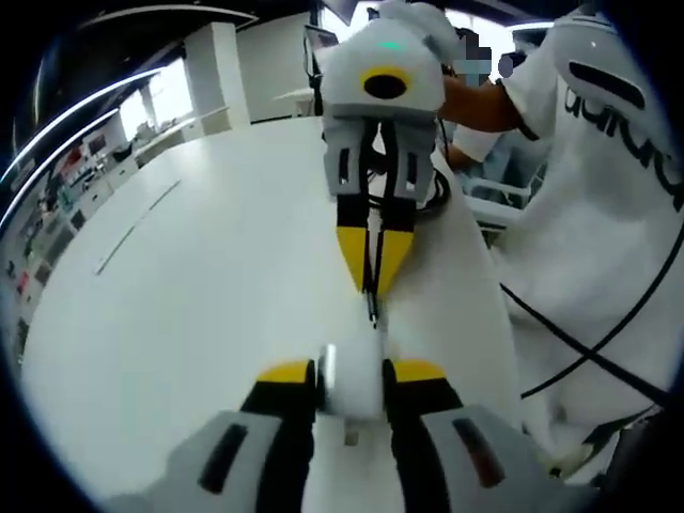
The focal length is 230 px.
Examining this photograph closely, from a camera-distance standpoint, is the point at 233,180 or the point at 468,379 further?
the point at 233,180

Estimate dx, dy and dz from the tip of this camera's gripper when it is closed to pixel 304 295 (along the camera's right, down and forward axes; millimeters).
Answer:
(-30, -21, 41)

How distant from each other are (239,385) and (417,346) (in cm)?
11.8

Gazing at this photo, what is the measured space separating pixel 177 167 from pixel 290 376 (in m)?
0.666

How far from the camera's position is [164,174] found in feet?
1.471

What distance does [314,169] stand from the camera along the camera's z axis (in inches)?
12.60

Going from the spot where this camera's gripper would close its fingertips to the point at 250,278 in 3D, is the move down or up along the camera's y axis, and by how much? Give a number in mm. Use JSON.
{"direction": "up", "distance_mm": 31}

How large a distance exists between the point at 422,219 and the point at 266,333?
0.180 meters

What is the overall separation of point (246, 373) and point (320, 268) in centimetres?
10.0

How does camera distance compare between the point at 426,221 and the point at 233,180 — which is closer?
the point at 426,221

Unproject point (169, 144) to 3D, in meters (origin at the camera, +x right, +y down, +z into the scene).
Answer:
(-2.467, -1.544, 2.093)

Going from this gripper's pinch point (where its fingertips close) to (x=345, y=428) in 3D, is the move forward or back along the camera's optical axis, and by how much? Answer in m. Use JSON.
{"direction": "back", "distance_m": 0.026}

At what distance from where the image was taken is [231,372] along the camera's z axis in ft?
0.399

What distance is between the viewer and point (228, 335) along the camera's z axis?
14.1cm

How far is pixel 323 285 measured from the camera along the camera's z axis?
0.170m

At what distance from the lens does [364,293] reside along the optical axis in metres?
0.162

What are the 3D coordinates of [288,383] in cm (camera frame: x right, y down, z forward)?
(-2.4, 5.2, 7.9)

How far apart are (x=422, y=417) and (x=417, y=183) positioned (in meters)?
0.148

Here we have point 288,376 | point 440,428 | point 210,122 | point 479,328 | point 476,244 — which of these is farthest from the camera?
point 210,122

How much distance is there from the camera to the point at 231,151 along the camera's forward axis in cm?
46.0

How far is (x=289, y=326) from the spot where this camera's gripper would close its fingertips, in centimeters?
4.4

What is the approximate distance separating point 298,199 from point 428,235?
0.154m

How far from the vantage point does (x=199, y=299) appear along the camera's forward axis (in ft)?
0.538

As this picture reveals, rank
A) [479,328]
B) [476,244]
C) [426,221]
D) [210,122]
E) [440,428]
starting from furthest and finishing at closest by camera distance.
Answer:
[210,122] → [426,221] → [476,244] → [479,328] → [440,428]

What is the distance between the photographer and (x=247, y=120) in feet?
12.761

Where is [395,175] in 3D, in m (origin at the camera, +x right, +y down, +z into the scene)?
(0.036, -0.059, 0.156)
